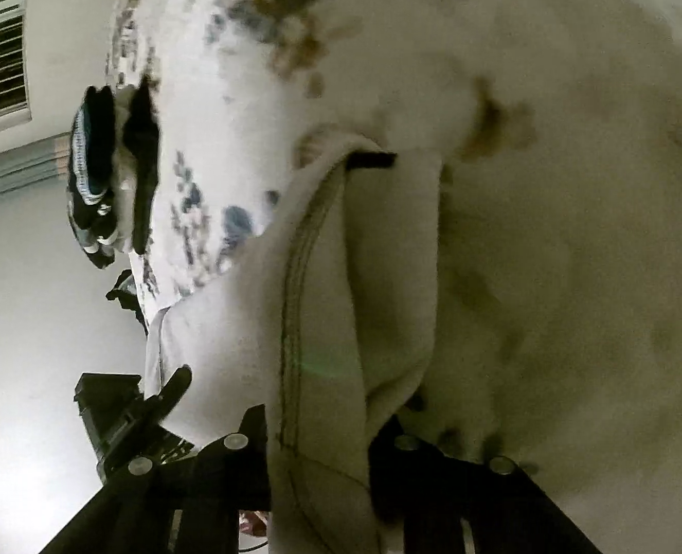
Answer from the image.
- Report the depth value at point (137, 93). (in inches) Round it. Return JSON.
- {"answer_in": 16}
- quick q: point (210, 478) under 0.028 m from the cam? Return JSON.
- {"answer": false}
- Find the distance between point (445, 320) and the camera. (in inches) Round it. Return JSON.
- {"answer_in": 5}
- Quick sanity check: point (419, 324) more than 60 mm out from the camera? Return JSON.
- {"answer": true}
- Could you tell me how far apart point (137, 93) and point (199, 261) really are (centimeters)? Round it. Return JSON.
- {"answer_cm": 39}
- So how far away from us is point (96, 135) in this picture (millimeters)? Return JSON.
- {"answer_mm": 332}
